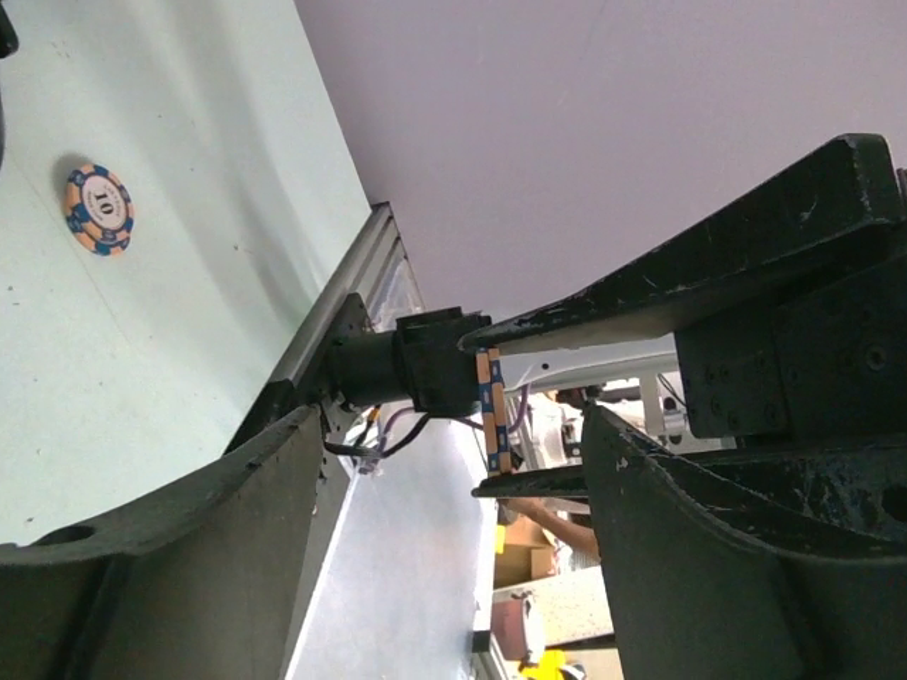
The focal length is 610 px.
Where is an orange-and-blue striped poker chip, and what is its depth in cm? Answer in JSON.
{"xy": [99, 208], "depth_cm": 30.9}
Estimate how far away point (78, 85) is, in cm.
31.9
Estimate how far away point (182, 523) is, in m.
0.078
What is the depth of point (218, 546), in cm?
8.2
